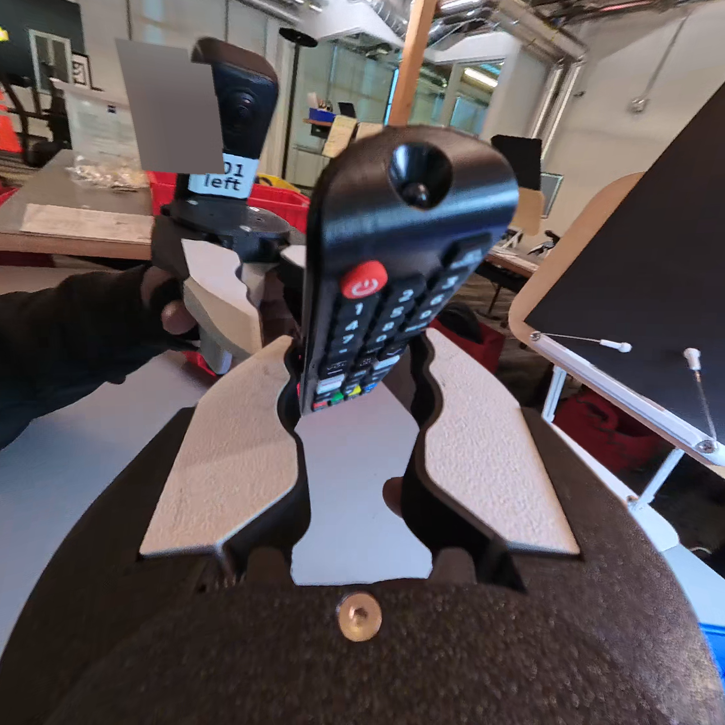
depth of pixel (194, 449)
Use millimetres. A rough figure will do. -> 80mm.
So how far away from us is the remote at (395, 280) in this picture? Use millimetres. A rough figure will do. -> 78mm.
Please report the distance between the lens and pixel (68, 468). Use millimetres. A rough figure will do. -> 333mm.
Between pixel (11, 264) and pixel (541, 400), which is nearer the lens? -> Pixel (11, 264).
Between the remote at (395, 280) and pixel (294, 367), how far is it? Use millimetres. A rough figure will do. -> 55mm.
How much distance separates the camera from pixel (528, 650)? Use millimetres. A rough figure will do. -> 46mm.
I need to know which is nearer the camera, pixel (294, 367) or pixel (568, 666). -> Pixel (568, 666).
